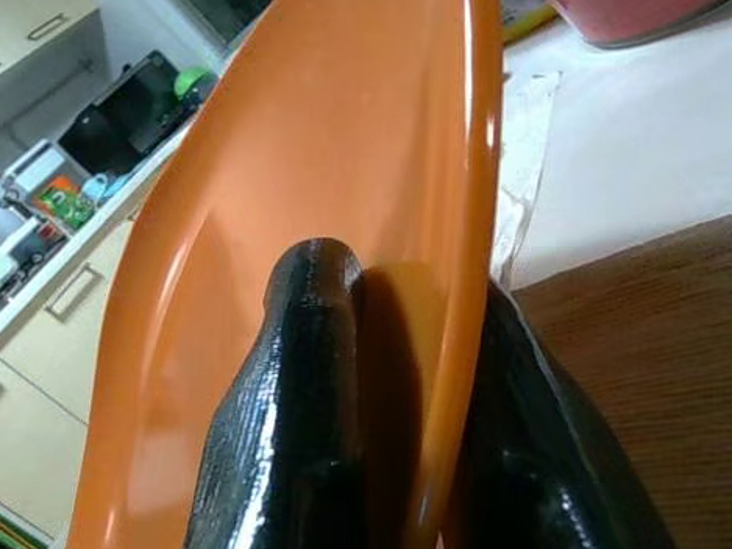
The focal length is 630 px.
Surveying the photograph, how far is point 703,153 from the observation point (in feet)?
0.531

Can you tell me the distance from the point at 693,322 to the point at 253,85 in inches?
5.88

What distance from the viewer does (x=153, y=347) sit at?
0.241m

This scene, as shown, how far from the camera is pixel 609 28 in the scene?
0.237 m

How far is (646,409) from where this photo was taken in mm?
117

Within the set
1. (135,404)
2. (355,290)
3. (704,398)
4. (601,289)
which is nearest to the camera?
(355,290)

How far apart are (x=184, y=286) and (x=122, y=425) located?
57mm

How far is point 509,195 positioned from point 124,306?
16.1 centimetres

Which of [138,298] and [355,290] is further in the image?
[138,298]

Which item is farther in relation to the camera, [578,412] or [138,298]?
[138,298]

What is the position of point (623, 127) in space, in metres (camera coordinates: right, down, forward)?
(0.081, -0.047, 0.200)

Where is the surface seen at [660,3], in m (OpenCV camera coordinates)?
(0.101, -0.093, 0.216)

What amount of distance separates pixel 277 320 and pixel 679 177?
130 millimetres

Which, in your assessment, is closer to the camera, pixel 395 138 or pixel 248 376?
pixel 248 376

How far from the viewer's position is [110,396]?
245 millimetres

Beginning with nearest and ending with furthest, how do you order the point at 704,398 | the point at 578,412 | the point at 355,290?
the point at 578,412 < the point at 355,290 < the point at 704,398

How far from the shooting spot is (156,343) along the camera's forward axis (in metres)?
0.239

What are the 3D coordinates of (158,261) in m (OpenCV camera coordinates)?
(-0.086, -0.006, 0.254)

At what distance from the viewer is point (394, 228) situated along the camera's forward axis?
0.107 metres

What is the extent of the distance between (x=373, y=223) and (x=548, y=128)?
0.142 metres

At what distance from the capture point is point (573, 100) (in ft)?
0.778

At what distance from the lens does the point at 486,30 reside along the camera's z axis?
69mm

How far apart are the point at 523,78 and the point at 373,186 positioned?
192mm
